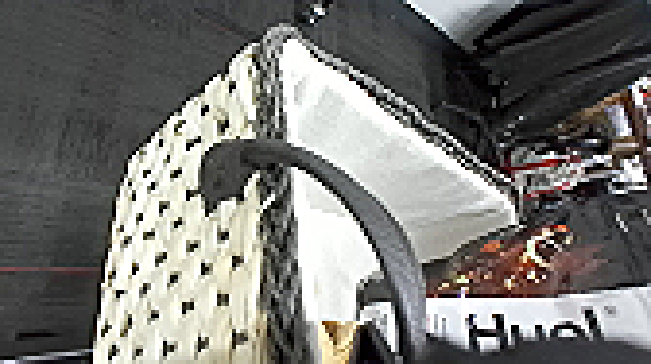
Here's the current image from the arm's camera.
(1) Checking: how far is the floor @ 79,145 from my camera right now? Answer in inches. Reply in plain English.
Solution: The floor @ 79,145 is at a depth of 27.7 in.
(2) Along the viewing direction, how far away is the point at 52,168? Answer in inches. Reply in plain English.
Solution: The point at 52,168 lies at roughly 26.1 in from the camera.
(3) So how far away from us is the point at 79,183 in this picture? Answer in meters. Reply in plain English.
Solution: From the viewpoint of this photo, the point at 79,183 is 0.687 m away.
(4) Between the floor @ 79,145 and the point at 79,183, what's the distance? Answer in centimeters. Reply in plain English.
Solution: Between the floor @ 79,145 and the point at 79,183, the distance is 8.2 cm.
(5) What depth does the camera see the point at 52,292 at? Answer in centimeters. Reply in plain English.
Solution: The point at 52,292 lies at roughly 62.0 cm from the camera.
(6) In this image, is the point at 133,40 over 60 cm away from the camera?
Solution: yep
